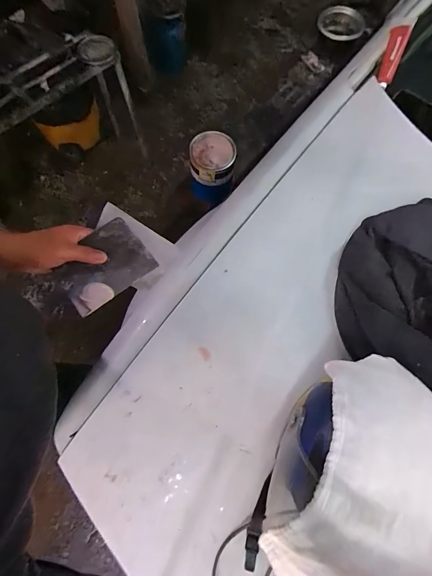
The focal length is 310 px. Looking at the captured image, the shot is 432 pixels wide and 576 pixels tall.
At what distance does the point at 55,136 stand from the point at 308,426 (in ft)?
6.306

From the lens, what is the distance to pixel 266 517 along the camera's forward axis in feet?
1.793

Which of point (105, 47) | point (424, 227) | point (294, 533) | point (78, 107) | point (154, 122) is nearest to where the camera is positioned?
point (294, 533)

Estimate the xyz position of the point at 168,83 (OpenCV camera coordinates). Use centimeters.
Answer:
(-30.9, -133.3, 202.4)

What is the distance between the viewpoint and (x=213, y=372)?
0.672 m

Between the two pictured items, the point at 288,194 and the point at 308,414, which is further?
the point at 288,194

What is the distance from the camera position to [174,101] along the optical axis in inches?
80.04

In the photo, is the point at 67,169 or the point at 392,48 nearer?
the point at 392,48

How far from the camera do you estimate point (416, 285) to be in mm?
616

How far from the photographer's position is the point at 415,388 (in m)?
0.450

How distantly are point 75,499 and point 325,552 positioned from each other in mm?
513

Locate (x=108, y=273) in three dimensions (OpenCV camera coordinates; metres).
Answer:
(-0.167, -0.023, 0.483)

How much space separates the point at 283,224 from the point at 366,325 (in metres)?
0.299

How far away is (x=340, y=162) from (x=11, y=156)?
178.2 centimetres

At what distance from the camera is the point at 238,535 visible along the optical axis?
0.573 metres

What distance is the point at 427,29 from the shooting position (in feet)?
2.575

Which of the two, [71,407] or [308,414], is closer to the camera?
[308,414]

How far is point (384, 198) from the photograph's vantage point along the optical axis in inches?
29.18

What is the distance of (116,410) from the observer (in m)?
0.663

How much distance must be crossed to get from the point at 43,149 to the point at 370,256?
6.135 feet

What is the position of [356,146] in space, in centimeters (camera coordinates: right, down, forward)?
(36.1, -36.5, 80.0)

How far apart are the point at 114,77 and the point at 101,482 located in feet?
5.922

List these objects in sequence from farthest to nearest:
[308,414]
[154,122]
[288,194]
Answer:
1. [154,122]
2. [288,194]
3. [308,414]
